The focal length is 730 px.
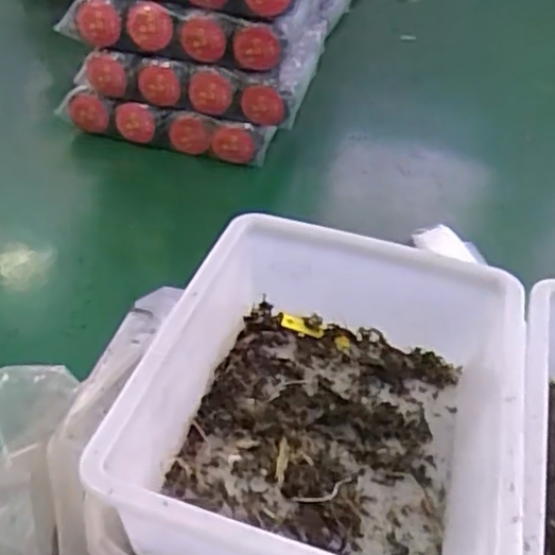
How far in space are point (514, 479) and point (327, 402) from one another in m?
0.206

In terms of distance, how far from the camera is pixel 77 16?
2263mm

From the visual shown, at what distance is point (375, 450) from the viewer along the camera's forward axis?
0.645 metres

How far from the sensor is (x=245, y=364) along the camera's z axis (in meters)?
0.715

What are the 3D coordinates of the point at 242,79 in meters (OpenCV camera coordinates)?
(-0.115, -0.645, 2.360)

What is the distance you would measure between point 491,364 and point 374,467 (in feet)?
0.593

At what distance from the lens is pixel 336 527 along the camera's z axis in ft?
1.889

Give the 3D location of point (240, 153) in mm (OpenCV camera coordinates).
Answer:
(-132, -437, 2555)

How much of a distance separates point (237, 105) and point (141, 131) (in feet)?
1.222

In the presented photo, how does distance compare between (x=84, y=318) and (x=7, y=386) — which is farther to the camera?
(x=84, y=318)

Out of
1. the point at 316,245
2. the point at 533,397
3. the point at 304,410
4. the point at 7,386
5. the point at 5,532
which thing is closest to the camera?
the point at 533,397

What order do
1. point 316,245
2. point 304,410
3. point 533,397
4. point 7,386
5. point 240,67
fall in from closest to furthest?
1. point 533,397
2. point 304,410
3. point 316,245
4. point 7,386
5. point 240,67

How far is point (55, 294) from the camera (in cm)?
200.6

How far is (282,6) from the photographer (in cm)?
220.4

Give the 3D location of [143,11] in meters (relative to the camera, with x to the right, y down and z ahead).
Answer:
(-0.422, -0.841, 2.274)

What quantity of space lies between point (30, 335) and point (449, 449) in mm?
1507

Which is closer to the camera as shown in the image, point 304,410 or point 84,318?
point 304,410

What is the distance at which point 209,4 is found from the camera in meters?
2.299

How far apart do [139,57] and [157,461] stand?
2.012 meters

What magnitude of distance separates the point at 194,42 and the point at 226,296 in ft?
5.822

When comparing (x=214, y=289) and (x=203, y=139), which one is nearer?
(x=214, y=289)

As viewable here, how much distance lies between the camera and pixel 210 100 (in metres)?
2.432

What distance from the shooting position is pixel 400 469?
634 mm
